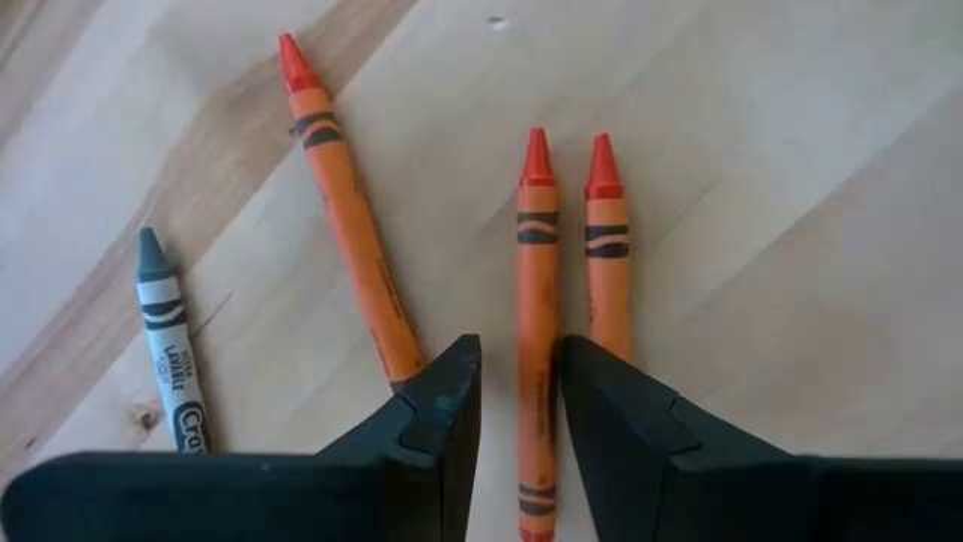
What side-to-side motion aligns the claw with the orange crayon at x=607, y=210, in centimeters? Answer: right by 1.4cm
in the cam frame, jaws up or down toward the orange-red crayon at x=316, y=127 Answer: up
my fingertips and the grey crayon at x=158, y=291, less than 6cm apart? Return a boolean. Answer: false
Does the orange-red crayon at x=316, y=127 lie left or right of the jaws? Answer: left
I need the approach-axis distance from the fingertips to the orange-red crayon at x=316, y=127. I need it in centimeters. Answer: 1.1cm
To line the tool tip up with the orange crayon at x=607, y=210, do you move up or down in the image? Answer: up
